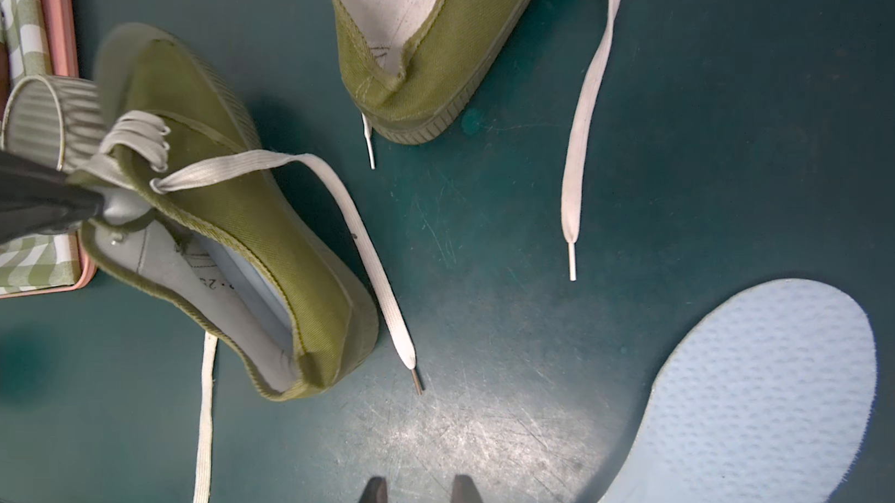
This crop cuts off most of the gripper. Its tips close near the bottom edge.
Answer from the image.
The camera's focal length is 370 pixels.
how much do i slide the jaws over and up or down so they're lined up on the shoe @ column 239, row 208
In meters, please. Format: JSON Positive means right and up. Answer: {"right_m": -0.094, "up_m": 0.036}
The loose insole @ column 729, row 423 is to the right of the end effector, true? Format: JSON Answer: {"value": true}
In the approach direction, what's the distance between the fingertips and the loose insole @ column 729, row 423 (meters)? Format: JSON Answer: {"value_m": 0.083}
